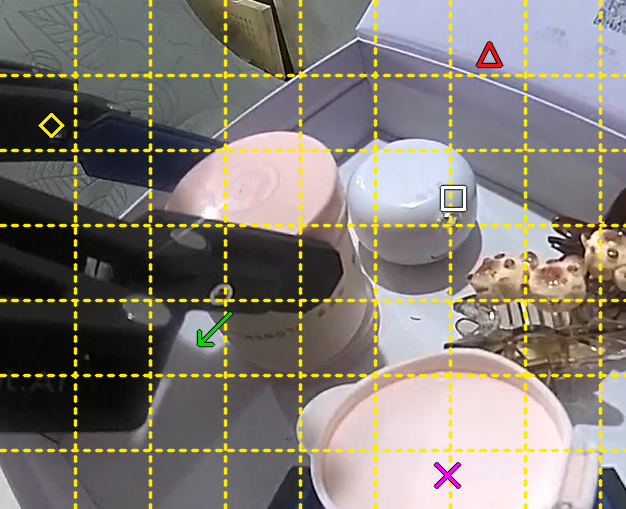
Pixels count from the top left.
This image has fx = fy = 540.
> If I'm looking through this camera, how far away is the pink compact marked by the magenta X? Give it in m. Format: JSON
{"answer_m": 0.106}
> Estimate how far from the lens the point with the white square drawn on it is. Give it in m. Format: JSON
{"answer_m": 0.187}
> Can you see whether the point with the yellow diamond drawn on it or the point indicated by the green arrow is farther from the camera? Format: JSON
{"answer": "point indicated by the green arrow"}
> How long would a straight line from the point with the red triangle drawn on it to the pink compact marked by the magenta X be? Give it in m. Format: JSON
{"answer_m": 0.159}
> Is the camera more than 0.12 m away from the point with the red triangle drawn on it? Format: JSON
{"answer": true}
